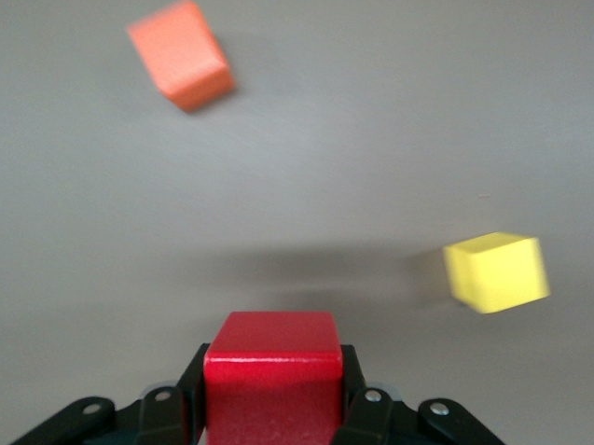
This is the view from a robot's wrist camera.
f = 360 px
<question>Guess how far the red block near column 273, row 372 is from the lens. In inches, please. Reply in plain English.</question>
<answer>Somewhere near 5.0 inches.</answer>
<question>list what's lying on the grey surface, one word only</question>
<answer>Blocks</answer>
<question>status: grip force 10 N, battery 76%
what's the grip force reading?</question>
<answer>10 N</answer>
<question>Distance of the yellow block near column 496, row 272 from the lens in inches? Reply in plain English.</question>
<answer>That's 10.6 inches.</answer>
<question>Of the point at column 443, row 251 and the point at column 294, row 414, is the latter farther from the camera?</question>
<answer>No</answer>
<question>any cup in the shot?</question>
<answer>No, there's no cup in view.</answer>
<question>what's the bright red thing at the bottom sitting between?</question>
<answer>It's between the two black gripper jaws.</answer>
